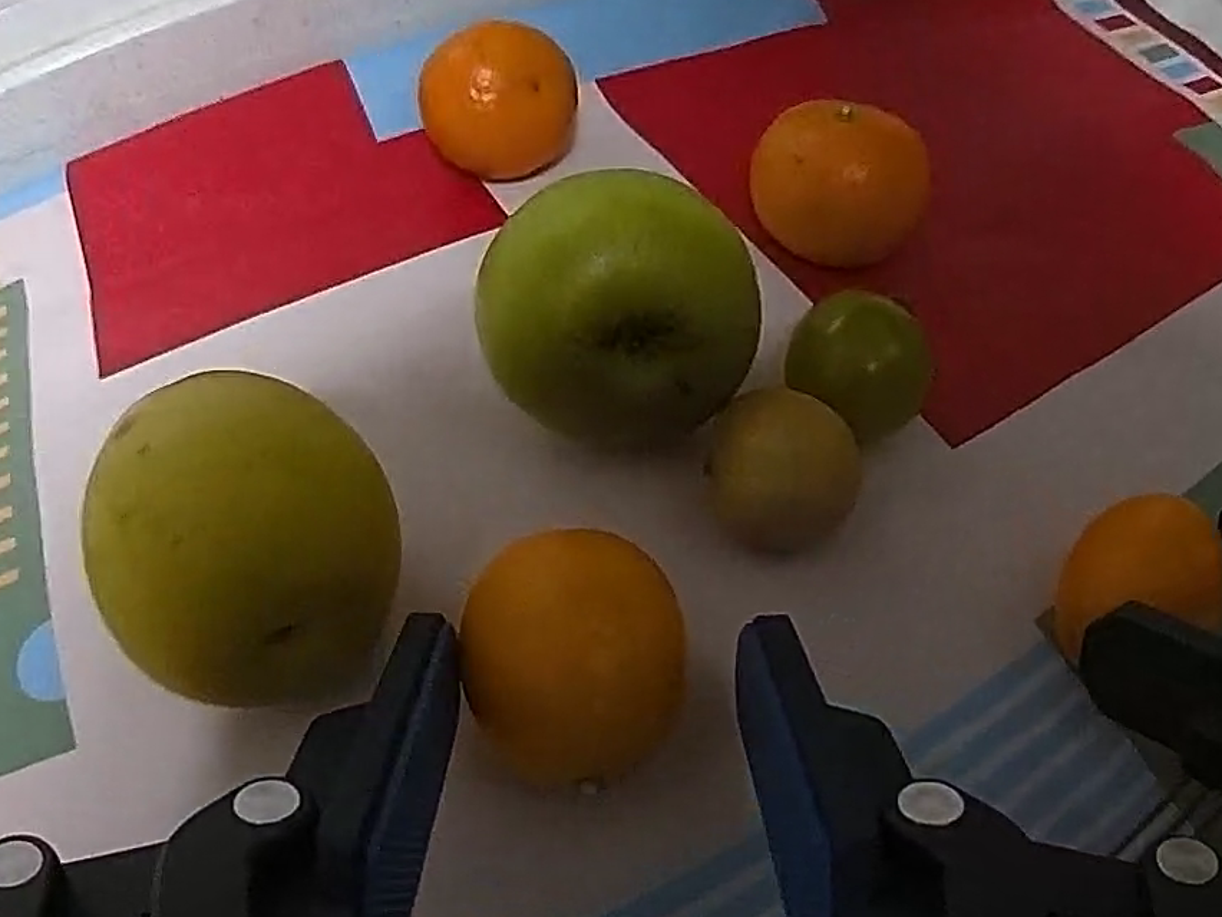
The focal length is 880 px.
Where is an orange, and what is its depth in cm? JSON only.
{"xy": [572, 653], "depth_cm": 11.0}
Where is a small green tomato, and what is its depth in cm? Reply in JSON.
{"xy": [855, 340], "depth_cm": 15.3}
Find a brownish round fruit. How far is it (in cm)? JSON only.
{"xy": [783, 469], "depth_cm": 13.8}
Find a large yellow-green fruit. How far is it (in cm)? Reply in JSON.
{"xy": [243, 538], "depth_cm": 10.7}
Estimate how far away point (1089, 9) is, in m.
0.307
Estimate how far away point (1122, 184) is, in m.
0.226
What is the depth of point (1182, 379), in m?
0.177
